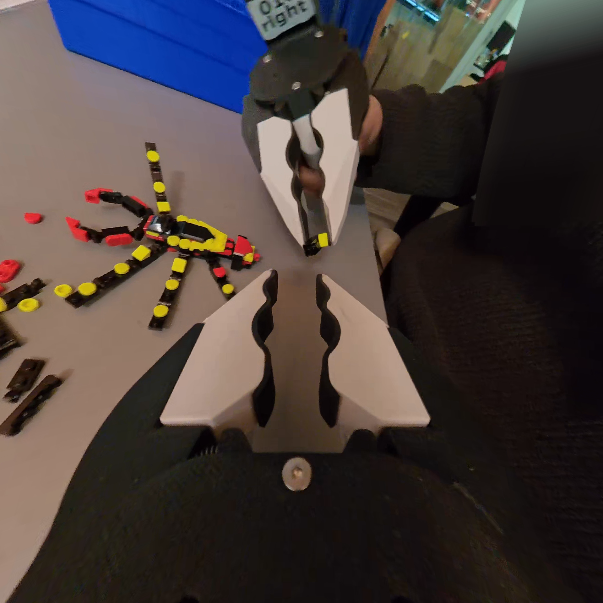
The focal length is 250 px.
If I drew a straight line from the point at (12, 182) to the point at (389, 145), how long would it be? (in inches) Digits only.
13.3
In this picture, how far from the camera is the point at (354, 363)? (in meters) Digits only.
0.080
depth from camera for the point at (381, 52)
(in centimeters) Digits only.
323.0
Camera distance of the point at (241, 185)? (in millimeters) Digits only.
283
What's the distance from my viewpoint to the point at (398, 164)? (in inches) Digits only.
11.6
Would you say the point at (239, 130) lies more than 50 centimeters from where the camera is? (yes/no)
no
